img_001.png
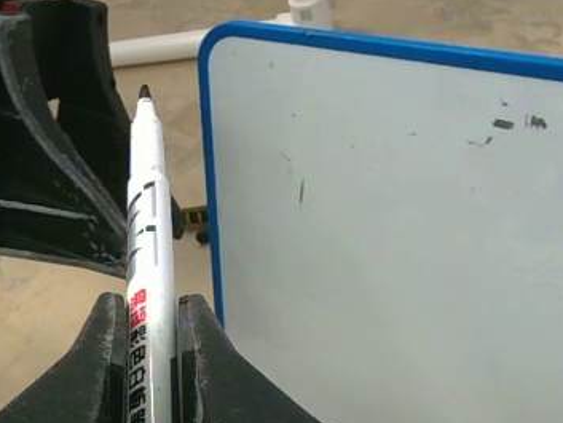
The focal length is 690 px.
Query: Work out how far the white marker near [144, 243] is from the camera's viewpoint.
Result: 146 mm
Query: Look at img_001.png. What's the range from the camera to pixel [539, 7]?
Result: 621 mm
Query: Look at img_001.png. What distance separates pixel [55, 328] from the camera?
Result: 477 mm
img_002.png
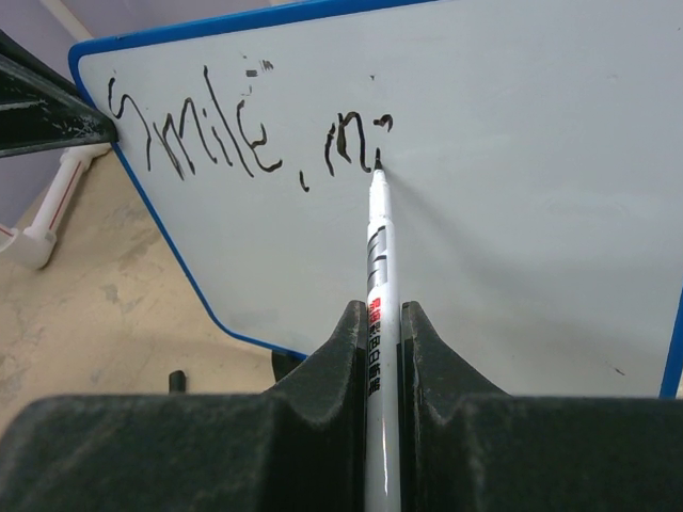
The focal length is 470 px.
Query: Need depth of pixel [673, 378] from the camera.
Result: 178 mm
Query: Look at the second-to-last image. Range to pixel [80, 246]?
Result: 290 mm
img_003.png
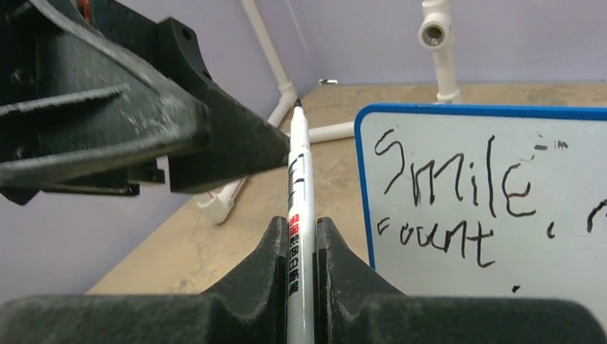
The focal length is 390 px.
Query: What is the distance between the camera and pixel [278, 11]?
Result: 872 mm
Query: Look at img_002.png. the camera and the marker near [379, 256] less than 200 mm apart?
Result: yes
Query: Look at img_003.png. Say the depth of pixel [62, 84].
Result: 147 mm
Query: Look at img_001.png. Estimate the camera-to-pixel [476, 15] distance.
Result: 634 mm
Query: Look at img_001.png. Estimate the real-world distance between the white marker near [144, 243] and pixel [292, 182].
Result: 141 mm
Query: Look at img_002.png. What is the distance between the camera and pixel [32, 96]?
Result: 256 mm
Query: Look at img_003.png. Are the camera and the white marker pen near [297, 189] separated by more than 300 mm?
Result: no
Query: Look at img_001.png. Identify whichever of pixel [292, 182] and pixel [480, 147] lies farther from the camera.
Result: pixel [292, 182]
